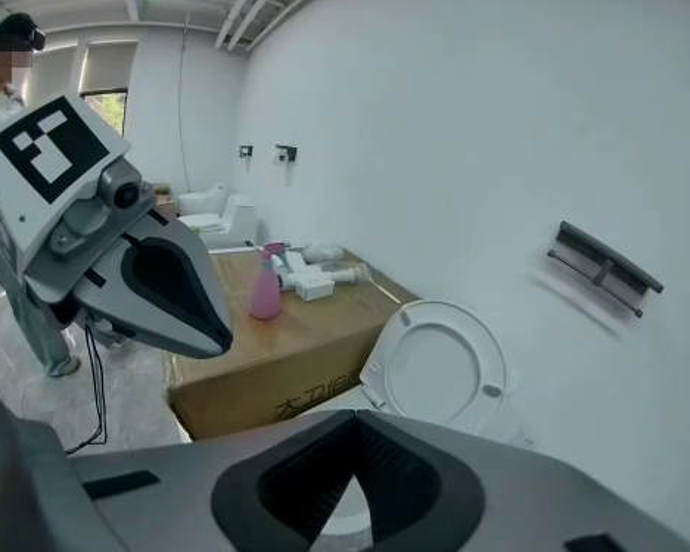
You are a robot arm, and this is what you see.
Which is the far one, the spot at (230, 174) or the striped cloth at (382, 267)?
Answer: I can't tell, because I don't see any striped cloth.
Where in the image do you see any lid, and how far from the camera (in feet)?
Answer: (437, 364), 1.7 ft
